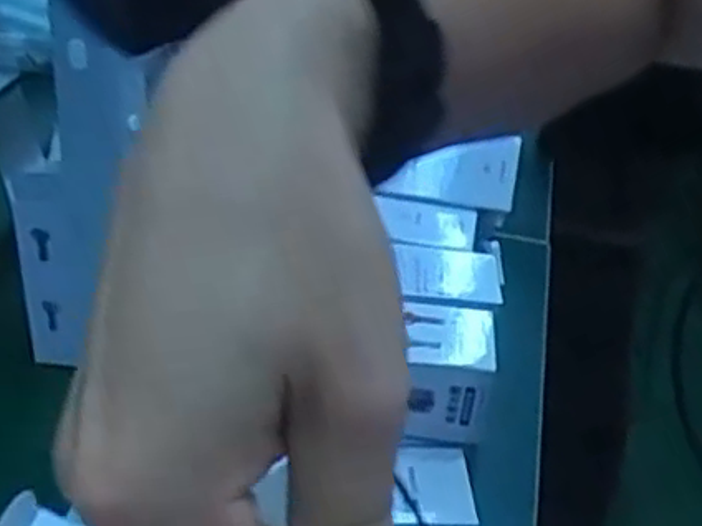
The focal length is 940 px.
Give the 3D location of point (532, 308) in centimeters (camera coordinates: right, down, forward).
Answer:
(22.0, 5.5, 112.9)

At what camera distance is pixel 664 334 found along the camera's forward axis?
1.687m

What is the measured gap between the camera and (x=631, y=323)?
1.614 meters

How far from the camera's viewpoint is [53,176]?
691 millimetres

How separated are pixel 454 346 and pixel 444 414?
0.048 meters

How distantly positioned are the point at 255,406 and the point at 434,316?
1.708ft

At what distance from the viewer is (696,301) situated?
170.4 cm

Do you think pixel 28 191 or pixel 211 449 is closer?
pixel 211 449

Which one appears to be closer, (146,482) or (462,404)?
(146,482)

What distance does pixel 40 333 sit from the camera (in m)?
0.803

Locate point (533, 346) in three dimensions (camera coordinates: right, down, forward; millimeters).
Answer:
(225, 103, 1147)

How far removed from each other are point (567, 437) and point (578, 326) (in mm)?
223

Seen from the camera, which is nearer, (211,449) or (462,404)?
(211,449)

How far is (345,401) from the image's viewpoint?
0.570ft

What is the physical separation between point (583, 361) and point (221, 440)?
1479 mm

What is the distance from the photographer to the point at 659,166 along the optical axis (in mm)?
1421

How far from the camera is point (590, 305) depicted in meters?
1.515

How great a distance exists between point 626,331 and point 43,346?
42.85 inches

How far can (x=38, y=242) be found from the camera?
739mm

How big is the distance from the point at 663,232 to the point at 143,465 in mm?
1503

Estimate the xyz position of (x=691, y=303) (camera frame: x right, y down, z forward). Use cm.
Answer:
(62.5, 7.4, 169.6)
